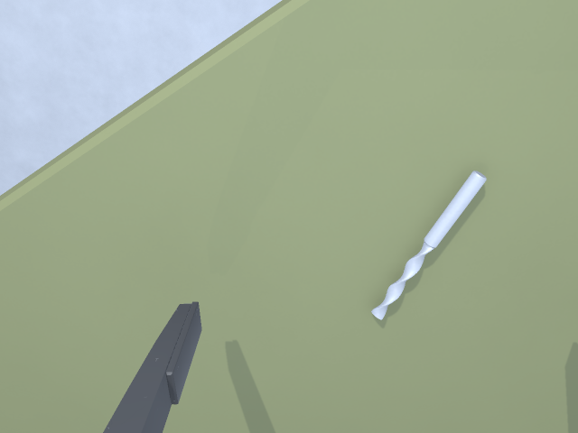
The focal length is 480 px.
Input: How far is the spot at pixel (340, 274) away from the spot at pixel (497, 225)? Measure in m.
Output: The estimated distance from the spot at pixel (497, 225) to the spot at pixel (340, 274) is 0.046 meters.
Input: Find which of the spot at pixel (39, 399) and the spot at pixel (196, 337) lies farther from the camera.
Output: Seen from the camera, of the spot at pixel (39, 399) and the spot at pixel (196, 337) the further one is the spot at pixel (39, 399).
Input: Tell me by how much the spot at pixel (362, 402) is farther from the camera than the spot at pixel (340, 274). Measure in m.
Output: Along the optical axis, the spot at pixel (362, 402) is offset behind the spot at pixel (340, 274) by 0.026 meters.
Input: Give the depth of the spot at pixel (264, 54) relative to the camera. Measure in m.
Output: In this image, the depth of the spot at pixel (264, 54) is roughly 0.111 meters.
Input: how far away is the spot at pixel (39, 399) from the spot at pixel (196, 337)
Measure in m.
Output: The real-world distance between the spot at pixel (196, 337) and the spot at pixel (39, 399) is approximately 0.083 meters.
Input: Distance of the spot at pixel (488, 14) from the lens? Measure in m.
Output: The spot at pixel (488, 14) is at a depth of 0.104 meters.
Input: Estimate depth: the spot at pixel (497, 225). Measure in m.
Output: The depth of the spot at pixel (497, 225) is 0.130 meters.
